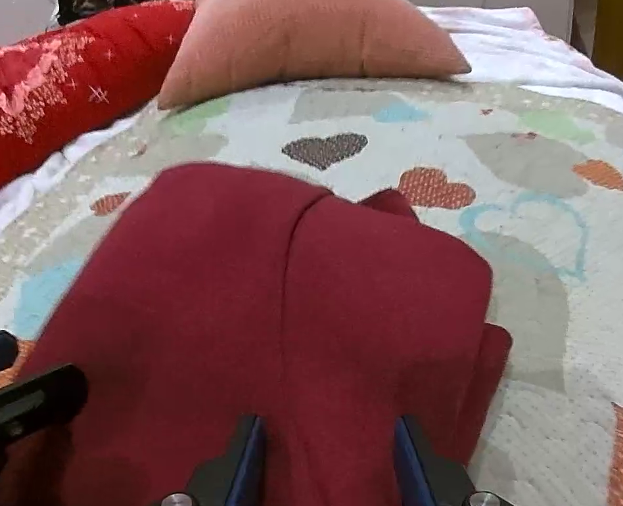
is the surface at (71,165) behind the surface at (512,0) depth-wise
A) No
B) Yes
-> A) No
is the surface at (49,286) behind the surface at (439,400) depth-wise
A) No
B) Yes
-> B) Yes
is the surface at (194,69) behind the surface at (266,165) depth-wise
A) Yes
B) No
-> A) Yes
